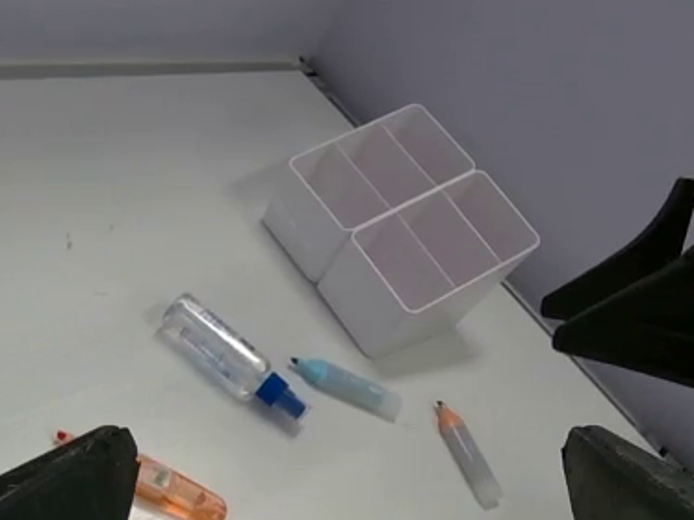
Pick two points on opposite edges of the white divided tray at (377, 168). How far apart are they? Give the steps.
Real size: about 19.6 cm
Edges: (278, 239), (438, 124)
Apparent size = sqrt((438 - 278)^2 + (239 - 124)^2) = 197 px
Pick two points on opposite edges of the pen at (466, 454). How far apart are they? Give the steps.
Real size: about 10.5 cm
Edges: (438, 402), (495, 506)
Apparent size = sqrt((495 - 438)^2 + (506 - 402)^2) = 119 px
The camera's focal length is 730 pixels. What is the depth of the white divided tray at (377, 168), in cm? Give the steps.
Depth = focal length * real size / apparent size = 730 * 19.6 / 197 = 72.6 cm
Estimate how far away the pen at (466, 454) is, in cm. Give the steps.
Depth = focal length * real size / apparent size = 730 * 10.5 / 119 = 64.4 cm
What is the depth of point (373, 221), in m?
0.641
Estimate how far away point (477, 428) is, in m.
0.676
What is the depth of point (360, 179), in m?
0.672
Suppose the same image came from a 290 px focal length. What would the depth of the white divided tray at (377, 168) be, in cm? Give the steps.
Depth = focal length * real size / apparent size = 290 * 19.6 / 197 = 28.9 cm
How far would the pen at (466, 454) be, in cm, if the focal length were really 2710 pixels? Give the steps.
Depth = focal length * real size / apparent size = 2710 * 10.5 / 119 = 239.1 cm
